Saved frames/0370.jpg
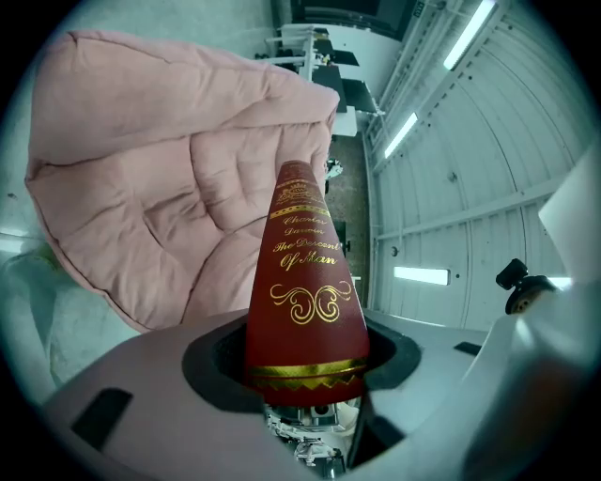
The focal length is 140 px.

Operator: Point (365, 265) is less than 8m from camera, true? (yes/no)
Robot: Yes
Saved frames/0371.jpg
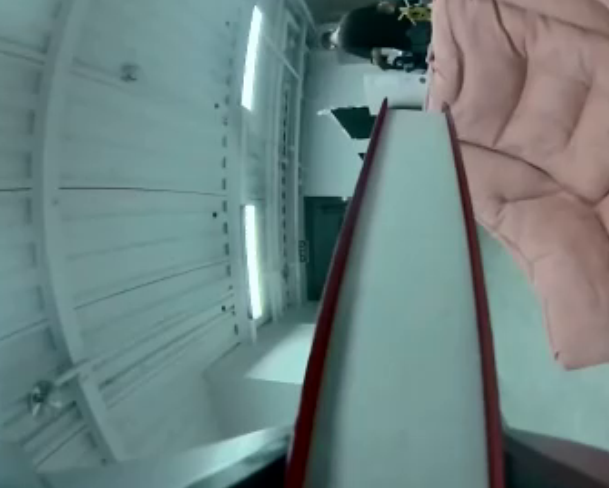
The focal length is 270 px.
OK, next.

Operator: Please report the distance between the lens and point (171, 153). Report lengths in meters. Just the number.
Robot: 2.42
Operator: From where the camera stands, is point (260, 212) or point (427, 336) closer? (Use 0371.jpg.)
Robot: point (427, 336)
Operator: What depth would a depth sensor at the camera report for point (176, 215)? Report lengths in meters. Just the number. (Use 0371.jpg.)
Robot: 2.51
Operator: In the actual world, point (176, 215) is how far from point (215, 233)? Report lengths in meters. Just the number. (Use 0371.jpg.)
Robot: 0.57
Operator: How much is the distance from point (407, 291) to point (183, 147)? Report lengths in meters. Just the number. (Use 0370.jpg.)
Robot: 3.40
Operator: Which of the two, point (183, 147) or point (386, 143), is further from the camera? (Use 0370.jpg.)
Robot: point (386, 143)
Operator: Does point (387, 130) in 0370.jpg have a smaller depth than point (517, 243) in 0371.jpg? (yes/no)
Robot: No
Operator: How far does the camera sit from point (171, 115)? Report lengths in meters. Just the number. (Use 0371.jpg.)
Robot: 2.37
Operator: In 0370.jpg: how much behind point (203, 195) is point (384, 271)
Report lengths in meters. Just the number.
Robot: 2.84
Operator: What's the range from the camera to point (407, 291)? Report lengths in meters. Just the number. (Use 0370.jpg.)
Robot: 2.34
